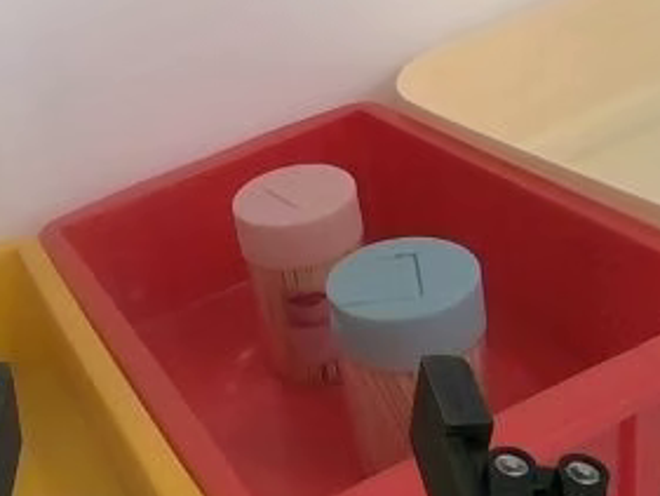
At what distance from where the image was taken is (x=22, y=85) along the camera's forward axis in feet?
1.332

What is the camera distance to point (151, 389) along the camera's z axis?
0.311 meters

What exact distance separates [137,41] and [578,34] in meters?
0.279

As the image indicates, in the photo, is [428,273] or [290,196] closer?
[428,273]

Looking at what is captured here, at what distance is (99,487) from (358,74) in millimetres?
256

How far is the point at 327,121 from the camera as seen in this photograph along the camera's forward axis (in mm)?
483

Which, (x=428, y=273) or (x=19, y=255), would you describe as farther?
(x=19, y=255)

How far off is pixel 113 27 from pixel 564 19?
278 mm

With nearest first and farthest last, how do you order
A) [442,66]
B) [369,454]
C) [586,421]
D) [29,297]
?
[586,421]
[369,454]
[29,297]
[442,66]

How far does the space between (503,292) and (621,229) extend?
74mm

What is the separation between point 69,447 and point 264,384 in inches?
3.63

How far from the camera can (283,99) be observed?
0.482 m

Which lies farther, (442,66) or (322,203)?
(442,66)

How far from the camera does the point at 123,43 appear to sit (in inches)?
16.75

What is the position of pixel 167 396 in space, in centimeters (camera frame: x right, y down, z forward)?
(-5.5, 5.0, 30.6)

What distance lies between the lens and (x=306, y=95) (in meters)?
0.489

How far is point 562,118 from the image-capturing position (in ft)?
1.904

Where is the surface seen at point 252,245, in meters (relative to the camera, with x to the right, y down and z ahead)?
(-0.032, -0.001, 0.377)

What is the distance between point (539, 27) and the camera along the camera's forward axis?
0.560m

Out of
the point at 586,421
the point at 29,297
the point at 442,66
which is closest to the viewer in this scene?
the point at 586,421

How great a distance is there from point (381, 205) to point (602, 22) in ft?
0.654

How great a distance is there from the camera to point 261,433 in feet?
1.273

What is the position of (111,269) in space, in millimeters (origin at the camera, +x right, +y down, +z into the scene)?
(-107, 10, 444)
